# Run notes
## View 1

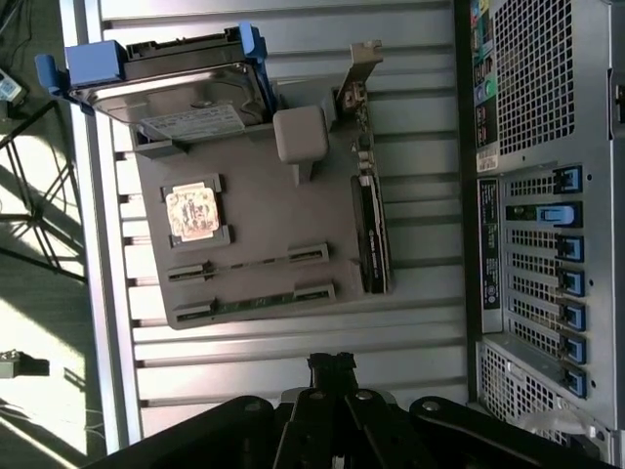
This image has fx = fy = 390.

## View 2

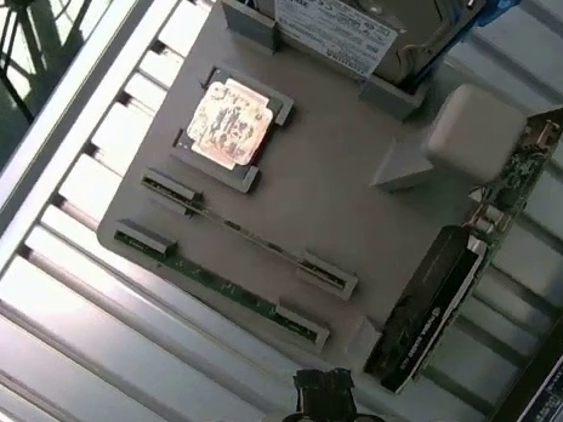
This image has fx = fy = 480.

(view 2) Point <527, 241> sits 31.4 cm from the camera.
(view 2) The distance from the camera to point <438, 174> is 19.9 cm.
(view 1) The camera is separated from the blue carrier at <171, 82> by 20.8 cm.
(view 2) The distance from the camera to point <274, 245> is 30.5 cm.
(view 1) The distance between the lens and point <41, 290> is 121.8 cm.
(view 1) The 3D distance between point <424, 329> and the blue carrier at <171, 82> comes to 30.2 cm.
